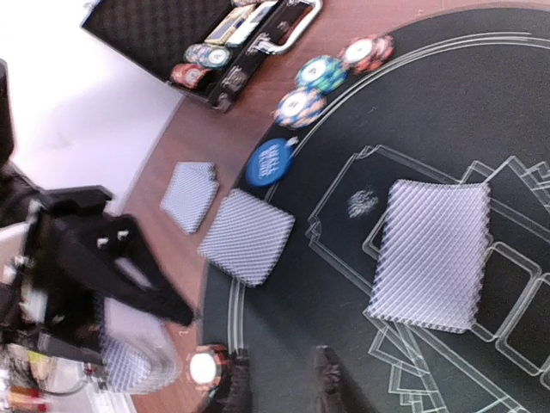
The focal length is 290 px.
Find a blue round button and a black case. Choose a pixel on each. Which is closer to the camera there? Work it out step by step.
Blue round button: pixel (270, 163), depth ≈ 26.7 cm
Black case: pixel (151, 32), depth ≈ 43.6 cm
Compare the depths: 26.7 < 43.6
Answer: blue round button
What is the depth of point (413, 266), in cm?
16.1
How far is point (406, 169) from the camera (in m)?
0.186
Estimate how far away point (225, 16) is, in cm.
46.0
